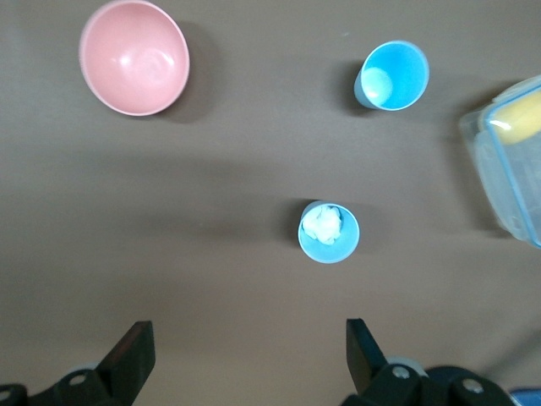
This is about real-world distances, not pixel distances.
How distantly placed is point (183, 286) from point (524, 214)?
1.570ft

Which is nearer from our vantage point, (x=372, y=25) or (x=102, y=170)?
(x=372, y=25)

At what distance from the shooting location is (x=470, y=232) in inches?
19.11

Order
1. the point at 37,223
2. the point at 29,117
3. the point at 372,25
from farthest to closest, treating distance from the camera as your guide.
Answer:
the point at 37,223, the point at 29,117, the point at 372,25

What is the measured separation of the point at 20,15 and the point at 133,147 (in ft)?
0.737

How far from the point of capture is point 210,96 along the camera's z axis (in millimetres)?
456

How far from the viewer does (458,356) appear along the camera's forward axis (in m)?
0.526

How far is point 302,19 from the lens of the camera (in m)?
0.434

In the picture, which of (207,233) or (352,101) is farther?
(207,233)

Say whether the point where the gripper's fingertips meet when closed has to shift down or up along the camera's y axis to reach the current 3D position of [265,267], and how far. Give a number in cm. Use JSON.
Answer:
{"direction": "down", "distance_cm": 3.8}

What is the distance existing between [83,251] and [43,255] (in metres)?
0.065

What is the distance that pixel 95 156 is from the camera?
47.6 cm

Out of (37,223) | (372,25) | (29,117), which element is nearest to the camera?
(372,25)

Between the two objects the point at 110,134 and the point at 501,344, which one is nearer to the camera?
the point at 110,134

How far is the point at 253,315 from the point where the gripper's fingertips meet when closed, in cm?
37.6

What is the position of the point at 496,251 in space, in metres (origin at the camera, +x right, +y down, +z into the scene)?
(0.339, 0.071, 0.490)

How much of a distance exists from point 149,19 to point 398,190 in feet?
1.331

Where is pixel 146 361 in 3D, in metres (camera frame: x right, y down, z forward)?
(-0.055, 0.068, 0.141)

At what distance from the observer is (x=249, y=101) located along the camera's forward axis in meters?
0.457

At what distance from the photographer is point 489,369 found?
0.529 m

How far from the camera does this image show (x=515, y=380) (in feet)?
1.747

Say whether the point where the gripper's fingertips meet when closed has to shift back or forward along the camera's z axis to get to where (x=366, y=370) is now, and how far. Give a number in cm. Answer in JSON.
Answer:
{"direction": "back", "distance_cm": 4.8}

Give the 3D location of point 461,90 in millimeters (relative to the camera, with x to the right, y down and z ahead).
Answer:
(261, -156, 447)

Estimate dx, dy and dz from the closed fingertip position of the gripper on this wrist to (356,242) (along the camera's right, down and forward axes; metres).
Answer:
(0.123, -0.009, 0.276)

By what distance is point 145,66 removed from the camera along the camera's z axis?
0.439 metres

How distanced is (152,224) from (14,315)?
28.5cm

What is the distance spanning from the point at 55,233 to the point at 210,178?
10.22 inches
